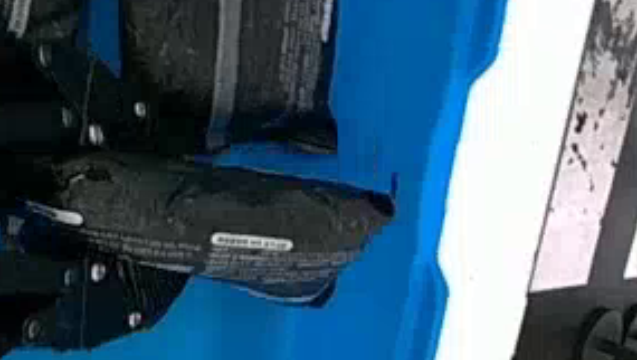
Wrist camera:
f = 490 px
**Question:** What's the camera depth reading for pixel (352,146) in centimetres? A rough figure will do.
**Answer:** 21 cm

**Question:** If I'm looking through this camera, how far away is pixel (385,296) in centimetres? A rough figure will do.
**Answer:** 20 cm

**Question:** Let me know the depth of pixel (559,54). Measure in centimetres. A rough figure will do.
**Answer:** 32 cm

